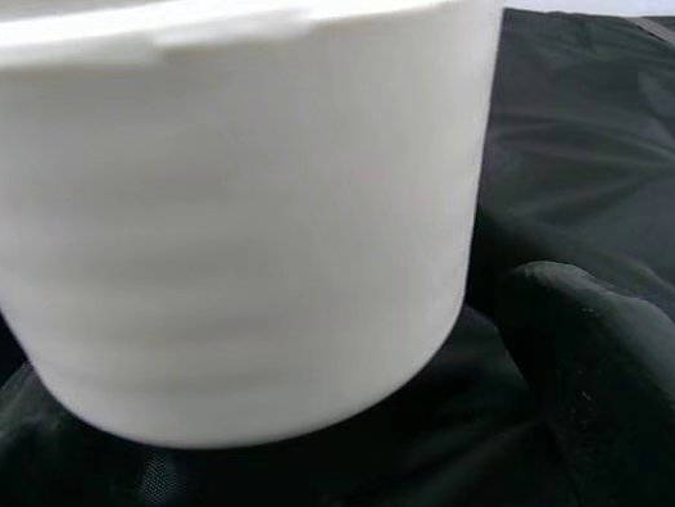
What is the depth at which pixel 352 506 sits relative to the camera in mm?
88

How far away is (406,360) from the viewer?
68 millimetres

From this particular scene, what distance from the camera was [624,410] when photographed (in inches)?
2.55

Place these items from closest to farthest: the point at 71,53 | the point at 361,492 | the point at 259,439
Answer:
the point at 71,53, the point at 259,439, the point at 361,492

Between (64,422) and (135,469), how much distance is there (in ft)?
0.062

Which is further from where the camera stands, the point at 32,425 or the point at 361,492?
the point at 361,492

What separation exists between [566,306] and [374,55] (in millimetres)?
46

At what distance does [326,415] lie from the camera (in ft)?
0.208

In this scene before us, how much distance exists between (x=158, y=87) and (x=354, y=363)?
3.7cm

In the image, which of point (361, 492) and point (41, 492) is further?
point (361, 492)

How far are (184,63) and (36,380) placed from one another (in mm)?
44

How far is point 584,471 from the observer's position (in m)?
0.071

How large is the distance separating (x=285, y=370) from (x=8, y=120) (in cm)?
3.8

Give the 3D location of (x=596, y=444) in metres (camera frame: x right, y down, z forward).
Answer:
(0.033, 0.025, 0.069)

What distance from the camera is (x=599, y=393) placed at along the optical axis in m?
0.069

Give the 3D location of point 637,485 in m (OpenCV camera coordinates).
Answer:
(0.035, 0.027, 0.063)

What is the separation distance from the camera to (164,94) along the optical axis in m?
0.047

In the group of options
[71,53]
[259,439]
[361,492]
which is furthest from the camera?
[361,492]

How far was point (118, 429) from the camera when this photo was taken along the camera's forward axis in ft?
0.213

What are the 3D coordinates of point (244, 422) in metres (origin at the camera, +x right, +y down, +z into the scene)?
(-0.011, 0.020, 0.062)

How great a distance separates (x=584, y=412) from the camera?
0.237 feet
